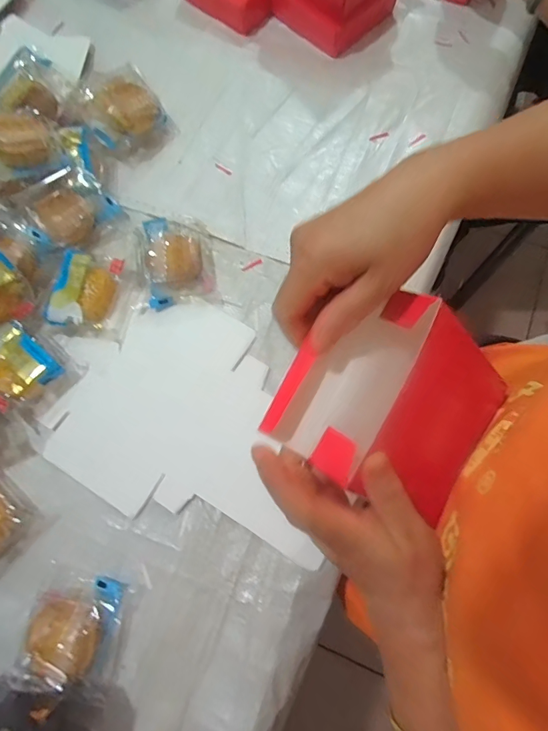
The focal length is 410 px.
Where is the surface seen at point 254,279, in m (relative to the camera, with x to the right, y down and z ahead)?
(-0.024, -0.104, 0.498)

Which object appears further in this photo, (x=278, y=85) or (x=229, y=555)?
(x=278, y=85)

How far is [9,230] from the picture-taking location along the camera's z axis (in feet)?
1.498

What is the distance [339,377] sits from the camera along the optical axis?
282 millimetres

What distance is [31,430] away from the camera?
45.6 cm

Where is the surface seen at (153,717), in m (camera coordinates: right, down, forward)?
(-0.112, 0.325, 0.382)

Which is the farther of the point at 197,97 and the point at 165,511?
the point at 197,97

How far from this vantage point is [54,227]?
481 mm

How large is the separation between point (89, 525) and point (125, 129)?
18.44 inches

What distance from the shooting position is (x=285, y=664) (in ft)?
1.264

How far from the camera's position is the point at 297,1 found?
56.8 cm

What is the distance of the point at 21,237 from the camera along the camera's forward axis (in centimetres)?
46.0

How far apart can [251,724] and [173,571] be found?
0.485 feet

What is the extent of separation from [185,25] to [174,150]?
0.764 feet

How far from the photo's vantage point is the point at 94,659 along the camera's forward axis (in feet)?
1.205

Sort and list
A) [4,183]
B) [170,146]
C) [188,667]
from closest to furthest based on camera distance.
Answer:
[188,667]
[4,183]
[170,146]

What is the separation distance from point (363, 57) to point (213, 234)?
0.356 metres

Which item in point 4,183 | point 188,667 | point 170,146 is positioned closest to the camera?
point 188,667

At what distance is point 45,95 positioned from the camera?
0.500 metres

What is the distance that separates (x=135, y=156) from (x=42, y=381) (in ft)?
1.070

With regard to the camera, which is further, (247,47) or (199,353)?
(247,47)

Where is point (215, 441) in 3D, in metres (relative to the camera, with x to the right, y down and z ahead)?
(-0.064, 0.082, 0.450)

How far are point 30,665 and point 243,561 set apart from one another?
0.664ft
